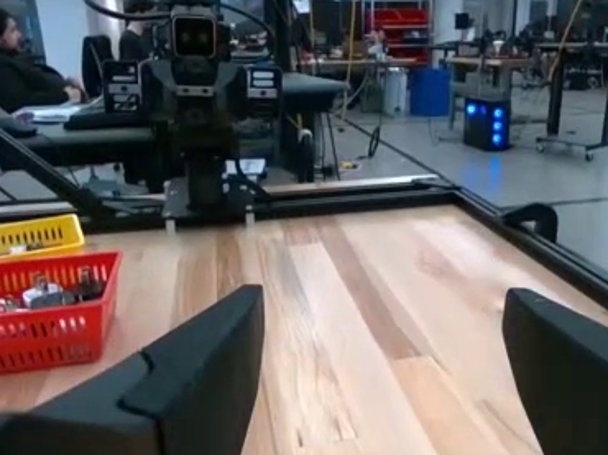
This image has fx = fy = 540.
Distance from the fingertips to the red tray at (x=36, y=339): 0.394 meters.
